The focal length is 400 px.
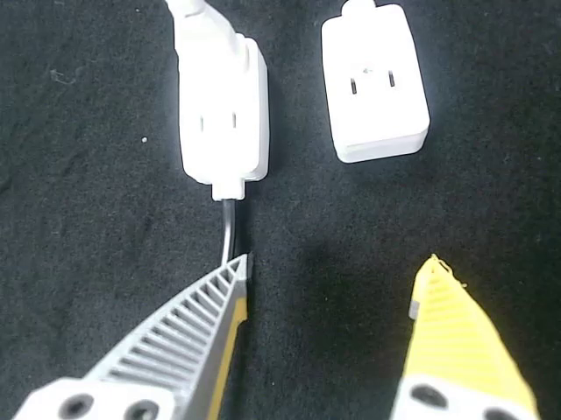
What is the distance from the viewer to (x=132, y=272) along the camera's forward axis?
0.16m

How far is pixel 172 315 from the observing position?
0.314ft

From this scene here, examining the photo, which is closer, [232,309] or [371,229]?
[232,309]

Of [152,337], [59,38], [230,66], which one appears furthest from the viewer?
[59,38]

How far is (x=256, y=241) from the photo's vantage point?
148 mm

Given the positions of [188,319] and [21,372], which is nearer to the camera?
[188,319]

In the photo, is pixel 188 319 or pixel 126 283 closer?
pixel 188 319

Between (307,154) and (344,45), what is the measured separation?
0.129 feet

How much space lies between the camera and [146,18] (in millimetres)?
172

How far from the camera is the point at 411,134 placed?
12.4 centimetres

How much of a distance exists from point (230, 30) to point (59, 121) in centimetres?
9.3

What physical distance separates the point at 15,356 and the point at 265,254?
0.359ft

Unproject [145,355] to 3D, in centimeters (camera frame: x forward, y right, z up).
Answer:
(8.6, -2.7, -3.2)

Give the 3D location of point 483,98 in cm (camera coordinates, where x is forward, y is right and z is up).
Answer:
(14.1, 7.5, 3.7)

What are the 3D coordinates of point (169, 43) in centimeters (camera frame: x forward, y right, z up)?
(16.8, -4.3, 6.8)

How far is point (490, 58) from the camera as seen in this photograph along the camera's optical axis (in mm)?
142

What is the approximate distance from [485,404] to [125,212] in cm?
13.6

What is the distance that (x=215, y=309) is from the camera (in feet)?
0.34

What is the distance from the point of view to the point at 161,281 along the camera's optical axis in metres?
0.15

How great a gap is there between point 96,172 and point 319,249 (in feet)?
0.32

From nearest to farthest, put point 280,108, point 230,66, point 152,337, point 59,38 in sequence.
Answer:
point 152,337 < point 230,66 < point 280,108 < point 59,38

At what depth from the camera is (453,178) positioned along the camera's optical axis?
0.14 m

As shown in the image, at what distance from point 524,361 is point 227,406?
0.326ft
